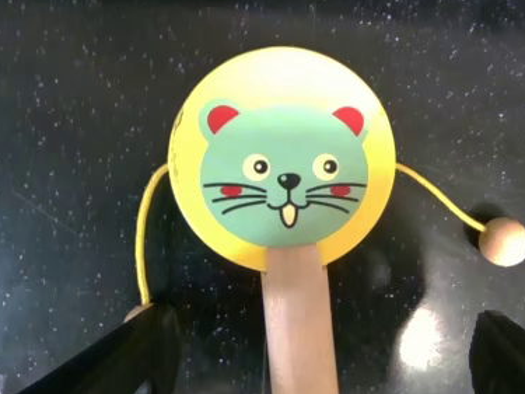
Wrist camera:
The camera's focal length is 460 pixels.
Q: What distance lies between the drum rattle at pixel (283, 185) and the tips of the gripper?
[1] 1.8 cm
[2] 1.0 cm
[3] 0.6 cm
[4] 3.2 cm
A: [4] 3.2 cm
